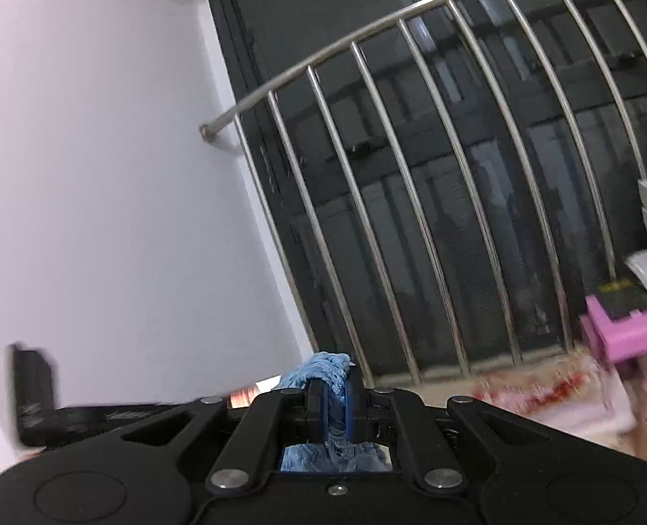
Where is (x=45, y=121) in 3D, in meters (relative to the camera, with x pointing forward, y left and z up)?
(0.552, 0.582, 0.305)

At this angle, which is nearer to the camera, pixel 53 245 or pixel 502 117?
pixel 53 245

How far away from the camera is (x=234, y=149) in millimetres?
967

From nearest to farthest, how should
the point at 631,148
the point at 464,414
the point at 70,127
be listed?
the point at 464,414 < the point at 631,148 < the point at 70,127

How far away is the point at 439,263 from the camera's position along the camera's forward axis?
82.7 cm

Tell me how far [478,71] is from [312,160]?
0.498 metres

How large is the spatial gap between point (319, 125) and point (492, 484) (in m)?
0.977

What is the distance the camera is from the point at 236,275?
0.881m

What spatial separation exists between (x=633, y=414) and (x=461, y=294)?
0.526m

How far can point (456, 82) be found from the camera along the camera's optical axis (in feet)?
2.331

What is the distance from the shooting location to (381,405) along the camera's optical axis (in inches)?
3.74

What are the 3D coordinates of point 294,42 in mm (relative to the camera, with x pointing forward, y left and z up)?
(933, 89, 651)

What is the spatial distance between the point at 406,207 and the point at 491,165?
22.7cm

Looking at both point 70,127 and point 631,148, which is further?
point 70,127

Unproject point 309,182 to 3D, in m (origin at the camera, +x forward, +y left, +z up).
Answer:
(1.001, 0.041, 0.225)

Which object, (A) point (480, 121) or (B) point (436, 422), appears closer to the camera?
(B) point (436, 422)

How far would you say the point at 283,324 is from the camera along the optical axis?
3.162 ft

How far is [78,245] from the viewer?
587 millimetres

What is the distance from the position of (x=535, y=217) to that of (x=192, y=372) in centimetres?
81.5

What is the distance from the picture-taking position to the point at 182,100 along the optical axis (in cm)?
85.8

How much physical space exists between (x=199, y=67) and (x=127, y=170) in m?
0.445

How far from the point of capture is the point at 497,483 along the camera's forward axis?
4.8 cm

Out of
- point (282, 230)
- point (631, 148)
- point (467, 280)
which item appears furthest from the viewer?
point (282, 230)
